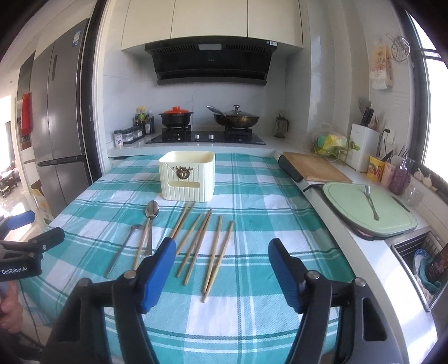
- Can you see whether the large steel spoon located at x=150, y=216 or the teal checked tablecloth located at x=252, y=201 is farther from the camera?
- Probably the teal checked tablecloth.
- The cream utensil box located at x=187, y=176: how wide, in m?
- I'd estimate 0.164 m.
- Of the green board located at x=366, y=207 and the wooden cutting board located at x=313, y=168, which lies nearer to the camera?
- The green board is closer to the camera.
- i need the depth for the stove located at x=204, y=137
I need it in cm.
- Around 108.3 cm.
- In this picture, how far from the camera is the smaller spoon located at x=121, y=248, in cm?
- Somewhere near 33.3 cm.
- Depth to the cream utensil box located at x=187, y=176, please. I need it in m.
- About 0.480 m.
